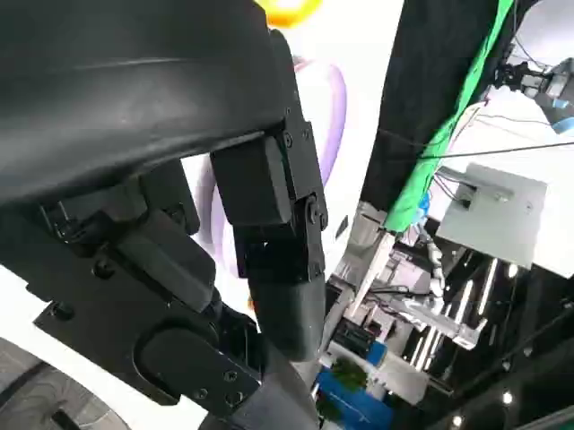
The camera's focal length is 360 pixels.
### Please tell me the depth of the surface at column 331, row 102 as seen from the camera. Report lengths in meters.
0.359 meters or so.

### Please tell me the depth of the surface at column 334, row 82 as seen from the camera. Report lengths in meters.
0.330 meters or so.

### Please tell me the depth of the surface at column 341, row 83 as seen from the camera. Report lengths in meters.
0.329 meters or so.

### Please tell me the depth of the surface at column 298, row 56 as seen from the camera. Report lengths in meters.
0.281 meters or so.

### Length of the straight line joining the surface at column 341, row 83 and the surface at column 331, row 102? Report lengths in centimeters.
Roughly 3.2 centimeters in a straight line.

